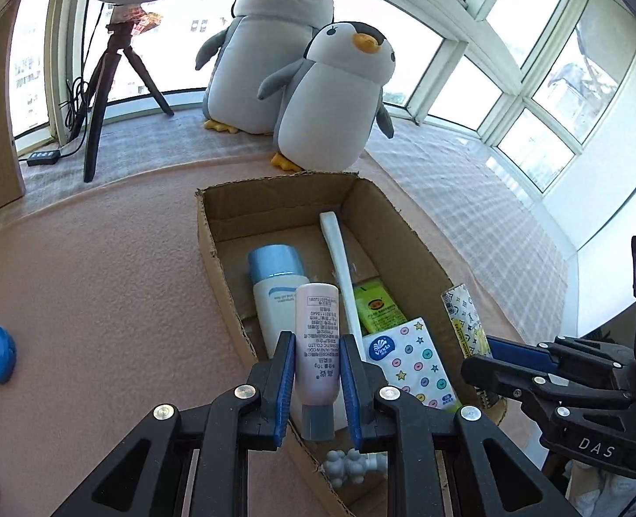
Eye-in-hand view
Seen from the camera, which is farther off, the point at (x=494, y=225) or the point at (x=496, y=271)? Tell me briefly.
The point at (x=494, y=225) is more distant.
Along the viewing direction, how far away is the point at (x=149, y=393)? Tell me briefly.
The point at (x=149, y=393) sits about 142 millimeters away.
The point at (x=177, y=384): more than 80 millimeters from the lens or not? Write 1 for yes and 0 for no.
1
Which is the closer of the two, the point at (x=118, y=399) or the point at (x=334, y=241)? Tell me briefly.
That would be the point at (x=118, y=399).
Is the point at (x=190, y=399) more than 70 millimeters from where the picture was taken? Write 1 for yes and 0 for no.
1
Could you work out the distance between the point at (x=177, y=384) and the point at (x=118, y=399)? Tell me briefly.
49 millimeters or so.
